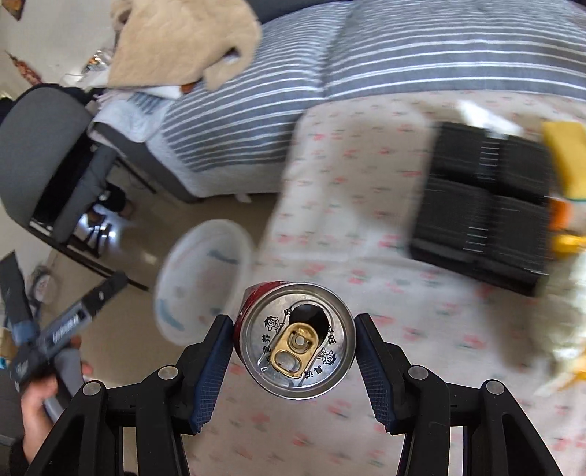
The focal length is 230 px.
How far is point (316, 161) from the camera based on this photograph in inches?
11.75

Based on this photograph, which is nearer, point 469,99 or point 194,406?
point 194,406

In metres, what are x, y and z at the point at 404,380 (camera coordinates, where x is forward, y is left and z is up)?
(0.070, -0.036, -0.044)

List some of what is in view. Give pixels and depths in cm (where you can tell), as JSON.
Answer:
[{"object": "red drink can", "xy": [299, 337], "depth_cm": 10.1}, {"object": "bin", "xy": [205, 286]}]

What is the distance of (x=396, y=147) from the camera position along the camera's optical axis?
0.251 meters

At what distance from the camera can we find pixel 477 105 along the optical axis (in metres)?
0.212

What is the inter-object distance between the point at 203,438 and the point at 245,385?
0.311 feet

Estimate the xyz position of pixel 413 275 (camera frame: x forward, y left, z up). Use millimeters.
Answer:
(202, -102, -26)

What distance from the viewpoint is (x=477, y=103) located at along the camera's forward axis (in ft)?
0.698

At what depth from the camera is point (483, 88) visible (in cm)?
21.9

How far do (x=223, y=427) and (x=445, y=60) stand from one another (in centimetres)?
52.4

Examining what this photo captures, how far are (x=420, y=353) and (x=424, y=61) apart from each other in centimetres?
34.5

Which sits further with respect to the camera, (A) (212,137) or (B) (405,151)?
(A) (212,137)

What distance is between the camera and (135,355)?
0.831 m

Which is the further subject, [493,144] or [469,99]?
[469,99]

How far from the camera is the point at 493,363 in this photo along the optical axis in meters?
0.147

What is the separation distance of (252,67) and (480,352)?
21.36 inches

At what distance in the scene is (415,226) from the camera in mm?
150
